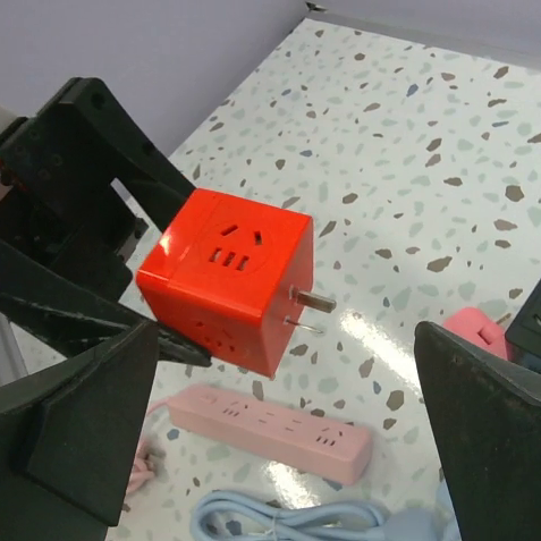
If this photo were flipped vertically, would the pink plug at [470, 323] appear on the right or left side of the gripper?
right
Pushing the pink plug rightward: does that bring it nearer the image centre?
no
